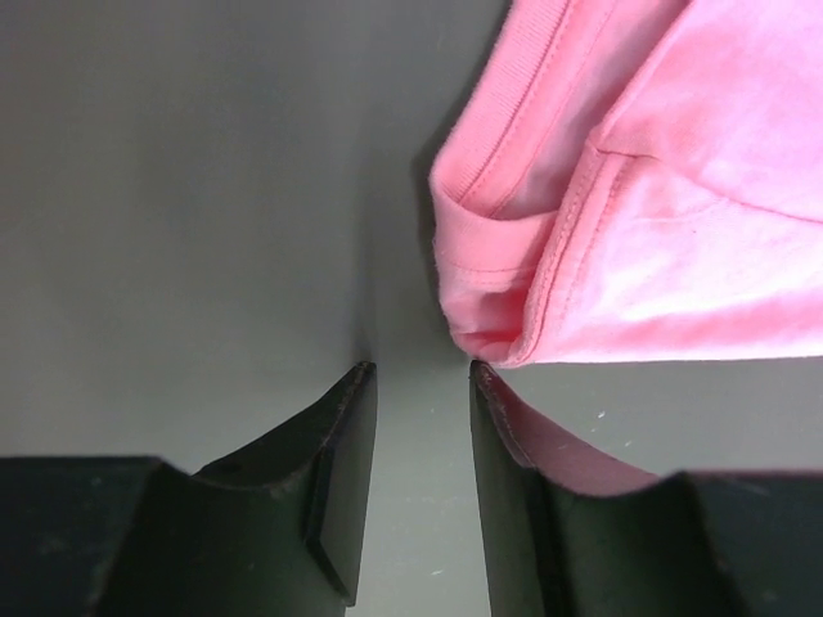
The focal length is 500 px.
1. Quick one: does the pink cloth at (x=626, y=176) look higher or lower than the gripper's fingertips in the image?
higher
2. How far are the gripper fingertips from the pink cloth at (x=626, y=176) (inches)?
3.0 in
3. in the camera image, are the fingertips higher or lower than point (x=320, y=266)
lower
